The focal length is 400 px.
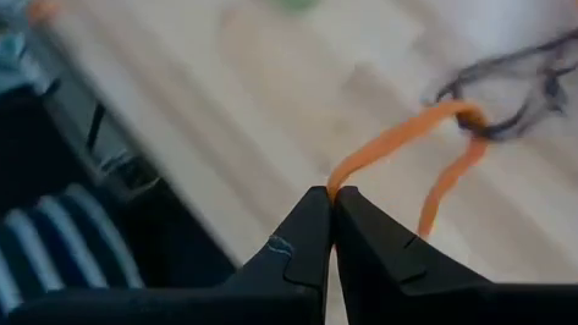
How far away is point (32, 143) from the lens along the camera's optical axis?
1.709m

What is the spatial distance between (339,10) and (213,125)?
0.185 meters

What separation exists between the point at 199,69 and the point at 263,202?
0.482 ft

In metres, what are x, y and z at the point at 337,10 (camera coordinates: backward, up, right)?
(-0.283, 0.111, 0.036)

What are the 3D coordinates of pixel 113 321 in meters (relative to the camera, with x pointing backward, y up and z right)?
(-0.035, -0.014, -0.015)

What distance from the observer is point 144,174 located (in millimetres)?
456

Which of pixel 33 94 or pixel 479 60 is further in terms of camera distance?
pixel 33 94

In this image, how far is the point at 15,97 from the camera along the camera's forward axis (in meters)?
1.774

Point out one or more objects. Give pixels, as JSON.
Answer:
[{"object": "orange rubber band", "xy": [401, 141]}]

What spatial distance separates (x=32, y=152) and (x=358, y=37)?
180.5cm

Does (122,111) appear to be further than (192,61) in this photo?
Yes

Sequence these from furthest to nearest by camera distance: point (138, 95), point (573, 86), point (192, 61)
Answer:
point (138, 95) > point (192, 61) > point (573, 86)

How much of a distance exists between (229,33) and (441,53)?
0.191 meters

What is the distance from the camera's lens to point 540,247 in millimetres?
253

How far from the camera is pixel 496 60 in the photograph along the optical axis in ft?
0.758

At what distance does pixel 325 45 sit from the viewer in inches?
11.77

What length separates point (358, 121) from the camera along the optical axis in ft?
0.998

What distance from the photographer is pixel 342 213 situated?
89 mm
